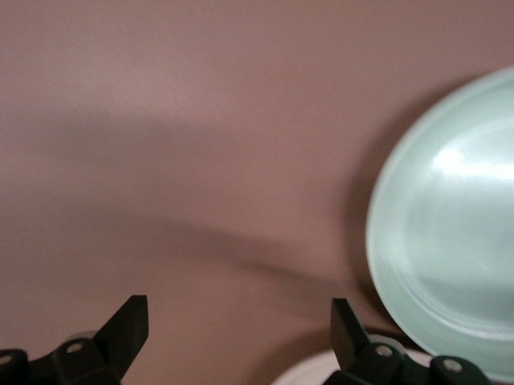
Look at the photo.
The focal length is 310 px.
<question>how much left or right till im lined up with the mint-green plate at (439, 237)
Measure in inches. Round it. Digits only. Positive means right.</question>
<answer>5</answer>
<question>How much further along its pointing direction must the tool tip go to reach the level of the mint-green plate in inches? Round it. Digits only.</question>
<answer>2</answer>
